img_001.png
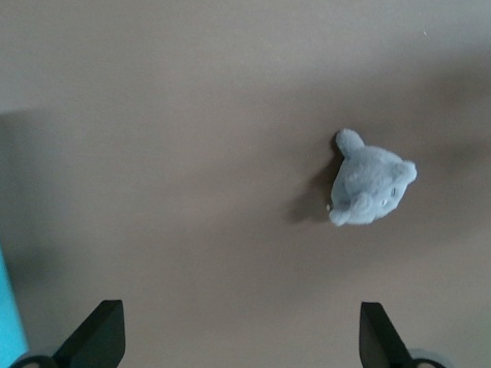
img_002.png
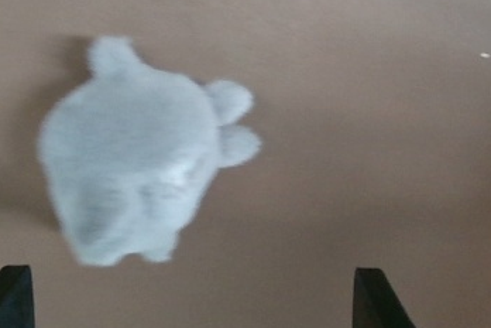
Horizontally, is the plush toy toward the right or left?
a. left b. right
a.
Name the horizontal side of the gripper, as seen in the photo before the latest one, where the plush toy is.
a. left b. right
b.
